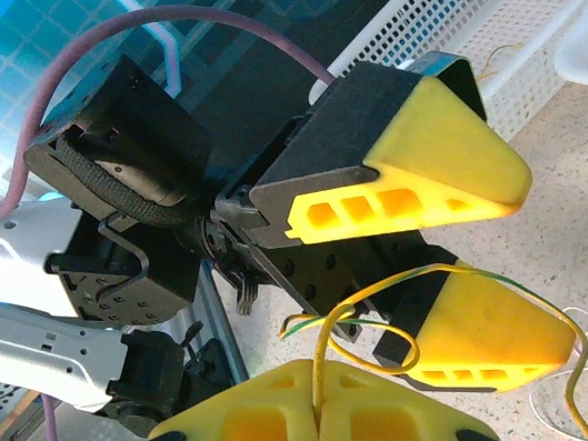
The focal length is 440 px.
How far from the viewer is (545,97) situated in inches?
16.57

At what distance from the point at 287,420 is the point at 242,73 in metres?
0.64

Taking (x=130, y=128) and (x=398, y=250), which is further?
(x=398, y=250)

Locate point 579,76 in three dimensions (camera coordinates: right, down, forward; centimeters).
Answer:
(20.4, -10.3, 30.0)

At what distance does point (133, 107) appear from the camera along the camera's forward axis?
0.18 metres

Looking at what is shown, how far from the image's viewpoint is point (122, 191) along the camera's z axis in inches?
7.48

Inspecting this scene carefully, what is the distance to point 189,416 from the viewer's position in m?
0.07

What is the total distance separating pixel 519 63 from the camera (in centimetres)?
35.1

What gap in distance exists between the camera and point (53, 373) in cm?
36.8

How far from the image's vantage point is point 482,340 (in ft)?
0.55

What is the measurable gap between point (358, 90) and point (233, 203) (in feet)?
0.16

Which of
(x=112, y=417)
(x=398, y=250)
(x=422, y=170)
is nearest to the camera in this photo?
(x=422, y=170)

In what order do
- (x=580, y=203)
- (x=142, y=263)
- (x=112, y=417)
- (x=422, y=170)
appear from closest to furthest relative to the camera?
(x=422, y=170)
(x=142, y=263)
(x=580, y=203)
(x=112, y=417)

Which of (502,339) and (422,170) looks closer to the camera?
(422,170)

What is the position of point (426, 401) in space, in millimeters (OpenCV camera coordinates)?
(22, 30, 72)

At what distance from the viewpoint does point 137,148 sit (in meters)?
0.18

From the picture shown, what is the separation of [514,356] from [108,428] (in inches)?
24.92

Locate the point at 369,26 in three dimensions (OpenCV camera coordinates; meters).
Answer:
(0.098, -0.251, 0.556)

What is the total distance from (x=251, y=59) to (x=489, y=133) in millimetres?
594

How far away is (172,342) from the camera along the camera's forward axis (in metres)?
0.45

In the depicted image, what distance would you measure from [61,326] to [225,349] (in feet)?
0.72

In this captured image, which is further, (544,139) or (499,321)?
(544,139)

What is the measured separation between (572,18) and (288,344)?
0.41 meters
